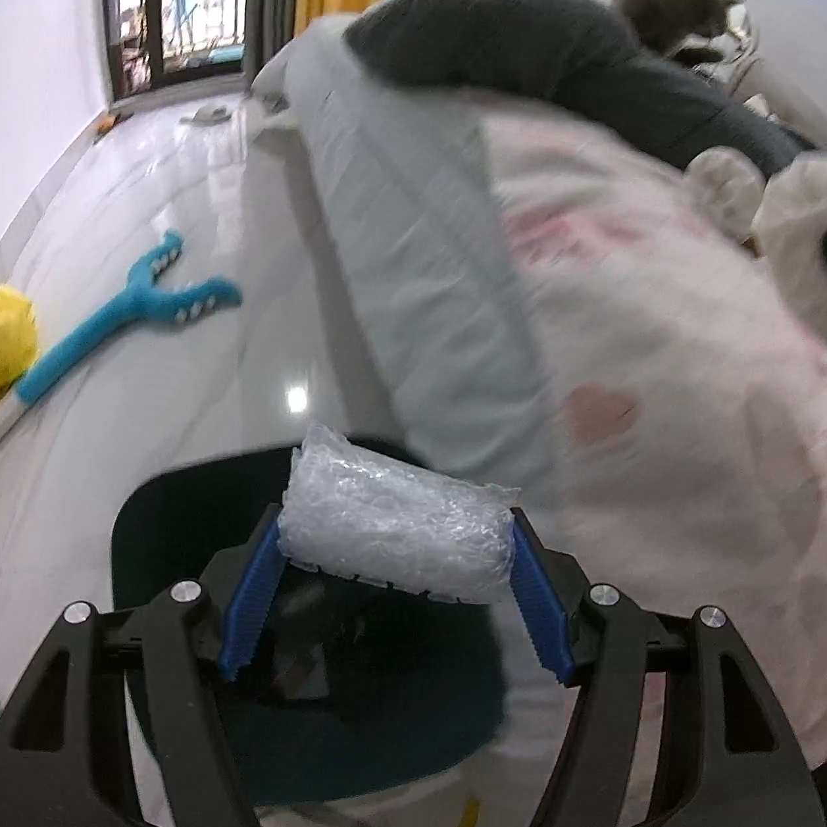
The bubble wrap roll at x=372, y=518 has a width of 3.3 centimetres.
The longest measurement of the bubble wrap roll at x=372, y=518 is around 6.0 centimetres.
